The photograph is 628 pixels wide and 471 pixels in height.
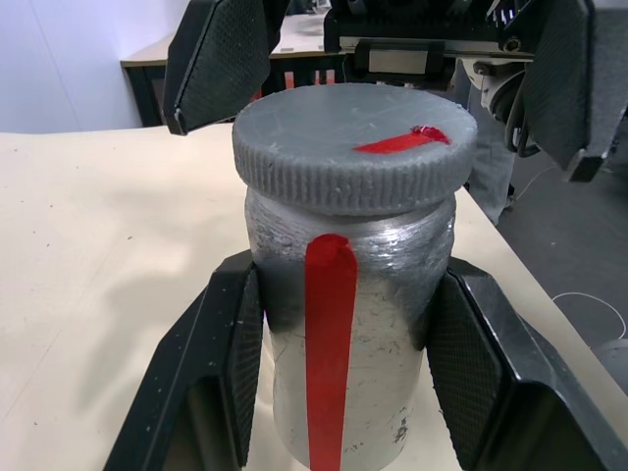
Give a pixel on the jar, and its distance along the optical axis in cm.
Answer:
(343, 324), 7.4 cm

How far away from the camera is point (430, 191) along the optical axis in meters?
0.062

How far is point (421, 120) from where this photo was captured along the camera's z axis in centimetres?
7.3

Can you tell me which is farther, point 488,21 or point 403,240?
point 488,21

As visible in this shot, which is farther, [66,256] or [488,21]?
[66,256]

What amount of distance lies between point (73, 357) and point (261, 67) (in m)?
0.276

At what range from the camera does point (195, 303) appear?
72mm

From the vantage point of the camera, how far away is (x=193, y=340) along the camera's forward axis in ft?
0.211

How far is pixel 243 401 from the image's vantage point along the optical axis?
0.070m

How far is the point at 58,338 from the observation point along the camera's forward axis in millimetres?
295

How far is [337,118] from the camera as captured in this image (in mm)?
75

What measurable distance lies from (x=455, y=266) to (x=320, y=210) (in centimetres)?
3.6

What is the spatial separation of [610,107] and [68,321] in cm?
36.0

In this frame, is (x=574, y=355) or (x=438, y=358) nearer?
(x=438, y=358)

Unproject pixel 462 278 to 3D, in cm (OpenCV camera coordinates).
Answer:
(3.0, 0.8, 7.6)

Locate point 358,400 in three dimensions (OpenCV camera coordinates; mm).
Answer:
(10, 37, 86)

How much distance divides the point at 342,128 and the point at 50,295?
36.1 cm

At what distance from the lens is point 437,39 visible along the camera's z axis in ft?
0.368
